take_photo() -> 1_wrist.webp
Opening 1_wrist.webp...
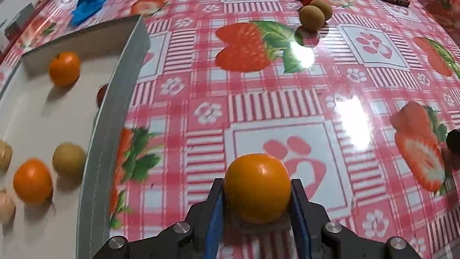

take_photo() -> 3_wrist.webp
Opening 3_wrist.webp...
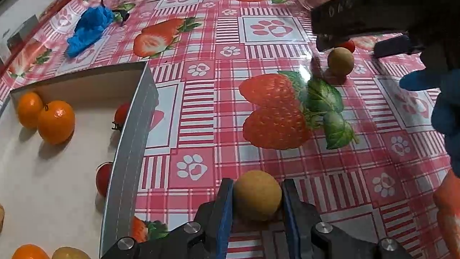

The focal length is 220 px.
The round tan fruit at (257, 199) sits 9.9 cm from the camera.
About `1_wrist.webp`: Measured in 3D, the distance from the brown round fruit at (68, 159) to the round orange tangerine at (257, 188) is 12.1 cm.
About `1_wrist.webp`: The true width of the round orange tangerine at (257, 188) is 3.2 cm.
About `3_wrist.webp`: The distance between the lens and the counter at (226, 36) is 22.1 cm.
